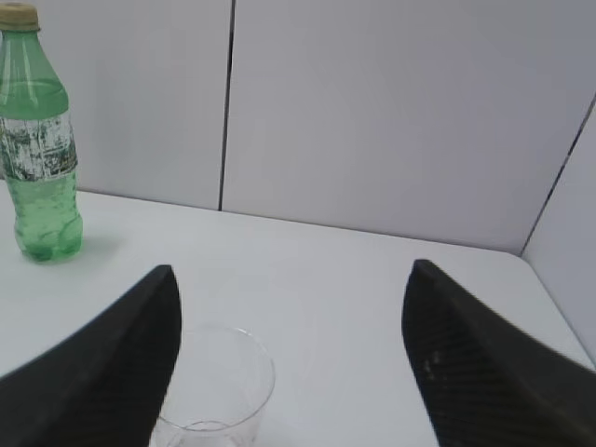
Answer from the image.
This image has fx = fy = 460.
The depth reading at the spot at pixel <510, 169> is 0.52 metres.
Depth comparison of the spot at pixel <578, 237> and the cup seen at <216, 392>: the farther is the spot at pixel <578, 237>.
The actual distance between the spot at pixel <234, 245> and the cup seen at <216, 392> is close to 0.19 metres.
